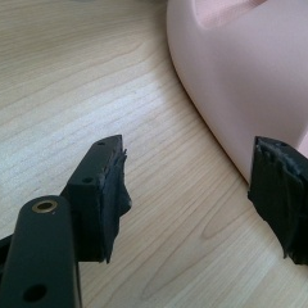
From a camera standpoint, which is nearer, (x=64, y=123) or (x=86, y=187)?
(x=86, y=187)

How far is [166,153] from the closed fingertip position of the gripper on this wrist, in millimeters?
66

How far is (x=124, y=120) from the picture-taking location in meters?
0.17

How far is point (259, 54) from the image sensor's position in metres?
0.16

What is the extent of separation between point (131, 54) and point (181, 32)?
0.04 m

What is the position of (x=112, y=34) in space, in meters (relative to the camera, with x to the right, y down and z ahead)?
(-0.029, -0.082, 0.192)

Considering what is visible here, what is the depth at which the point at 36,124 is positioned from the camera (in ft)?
0.50

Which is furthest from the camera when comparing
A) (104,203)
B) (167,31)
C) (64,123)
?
(167,31)

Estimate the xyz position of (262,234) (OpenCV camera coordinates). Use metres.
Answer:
(0.073, 0.054, 0.186)

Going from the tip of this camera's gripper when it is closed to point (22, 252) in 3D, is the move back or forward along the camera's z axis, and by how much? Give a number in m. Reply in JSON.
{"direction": "back", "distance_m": 0.053}

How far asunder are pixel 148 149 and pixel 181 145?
2.4cm

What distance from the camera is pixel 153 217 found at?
16.1 centimetres

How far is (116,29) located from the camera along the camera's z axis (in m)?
0.19

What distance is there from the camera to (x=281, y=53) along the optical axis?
0.16 meters

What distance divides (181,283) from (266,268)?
6.3 centimetres

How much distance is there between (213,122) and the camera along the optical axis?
187 mm

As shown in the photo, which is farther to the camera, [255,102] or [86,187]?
[255,102]

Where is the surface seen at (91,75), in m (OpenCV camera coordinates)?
(-0.039, -0.049, 0.175)

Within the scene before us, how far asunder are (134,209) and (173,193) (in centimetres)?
2.8

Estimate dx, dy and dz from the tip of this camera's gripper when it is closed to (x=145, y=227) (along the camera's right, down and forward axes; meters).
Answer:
(-0.017, 0.039, 0.045)

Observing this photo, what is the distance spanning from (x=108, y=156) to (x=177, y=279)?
98 mm

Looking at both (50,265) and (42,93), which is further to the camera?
(42,93)

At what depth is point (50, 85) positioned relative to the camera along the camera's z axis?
0.16 m

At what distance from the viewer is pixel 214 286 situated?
0.16 meters

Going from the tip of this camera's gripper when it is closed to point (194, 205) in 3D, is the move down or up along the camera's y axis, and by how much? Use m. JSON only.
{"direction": "down", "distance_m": 0.030}

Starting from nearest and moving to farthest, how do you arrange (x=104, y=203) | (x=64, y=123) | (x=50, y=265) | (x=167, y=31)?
1. (x=50, y=265)
2. (x=104, y=203)
3. (x=64, y=123)
4. (x=167, y=31)

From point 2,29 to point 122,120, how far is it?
0.280ft
